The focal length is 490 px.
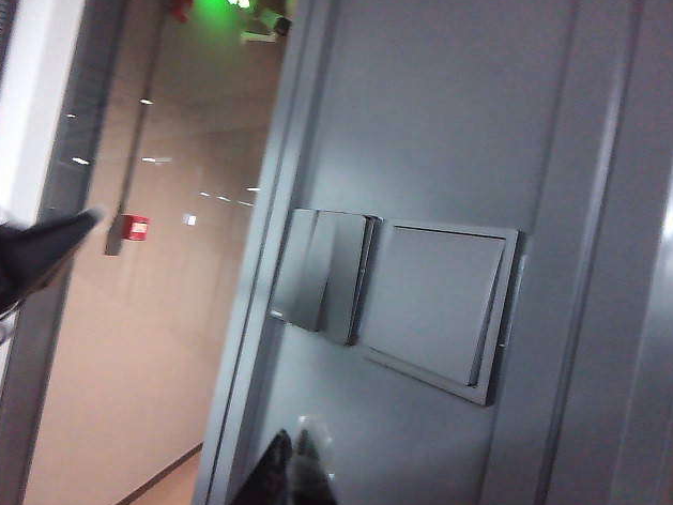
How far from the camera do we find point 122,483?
6.255 ft

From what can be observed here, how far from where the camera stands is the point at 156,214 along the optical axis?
183.5 cm

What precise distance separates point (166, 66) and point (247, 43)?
0.551m

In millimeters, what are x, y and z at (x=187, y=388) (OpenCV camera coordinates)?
(-673, 618, 2221)

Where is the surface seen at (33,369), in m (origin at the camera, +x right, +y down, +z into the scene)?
(-0.745, 0.288, 1.211)

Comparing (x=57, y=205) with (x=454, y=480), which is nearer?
(x=454, y=480)

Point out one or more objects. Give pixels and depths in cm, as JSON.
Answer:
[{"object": "panel", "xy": [443, 113], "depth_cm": 30.3}, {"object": "wide single rocker switch", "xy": [437, 305], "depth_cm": 26.7}, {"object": "grey rectangular wall switches", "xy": [393, 301], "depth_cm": 29.1}, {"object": "split rocker switch", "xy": [319, 266], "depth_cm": 34.8}]

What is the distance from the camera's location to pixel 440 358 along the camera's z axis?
10.17 inches

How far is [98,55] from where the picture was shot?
53.40 inches

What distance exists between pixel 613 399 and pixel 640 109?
12.2 centimetres

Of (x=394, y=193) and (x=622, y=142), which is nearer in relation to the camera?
(x=622, y=142)

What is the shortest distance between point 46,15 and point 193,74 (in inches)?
27.00

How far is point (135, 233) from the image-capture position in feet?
5.757

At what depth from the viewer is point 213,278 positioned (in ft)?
7.424

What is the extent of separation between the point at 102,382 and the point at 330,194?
5.456 ft

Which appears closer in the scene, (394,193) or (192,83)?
(394,193)

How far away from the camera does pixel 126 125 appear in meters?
1.613

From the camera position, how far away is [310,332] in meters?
0.347
